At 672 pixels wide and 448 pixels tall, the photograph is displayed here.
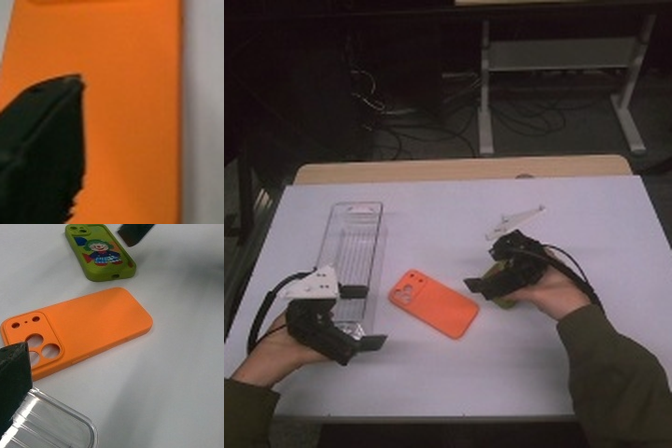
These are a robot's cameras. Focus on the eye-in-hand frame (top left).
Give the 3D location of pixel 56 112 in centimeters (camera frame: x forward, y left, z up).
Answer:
(8.7, 0.9, 0.0)

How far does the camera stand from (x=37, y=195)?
0.260ft

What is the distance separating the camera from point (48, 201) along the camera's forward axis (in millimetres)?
83

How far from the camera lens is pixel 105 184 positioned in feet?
0.57

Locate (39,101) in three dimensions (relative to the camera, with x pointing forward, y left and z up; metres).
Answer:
(0.090, 0.013, 0.002)

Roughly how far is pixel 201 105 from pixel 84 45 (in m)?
0.06

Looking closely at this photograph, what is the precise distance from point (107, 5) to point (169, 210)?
0.09 m

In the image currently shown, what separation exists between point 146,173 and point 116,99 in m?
0.03

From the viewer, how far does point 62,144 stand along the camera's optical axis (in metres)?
0.09

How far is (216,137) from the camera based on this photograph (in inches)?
7.04

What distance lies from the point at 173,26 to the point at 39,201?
126mm

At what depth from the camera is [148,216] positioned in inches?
6.44

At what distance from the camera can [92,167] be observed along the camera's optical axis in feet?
0.58

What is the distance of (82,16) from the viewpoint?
0.20 m

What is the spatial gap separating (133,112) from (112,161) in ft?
0.07

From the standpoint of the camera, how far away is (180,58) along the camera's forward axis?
0.615 ft

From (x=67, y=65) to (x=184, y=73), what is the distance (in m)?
0.05

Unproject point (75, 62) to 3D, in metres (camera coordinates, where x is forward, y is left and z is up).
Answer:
(0.196, 0.014, 0.020)
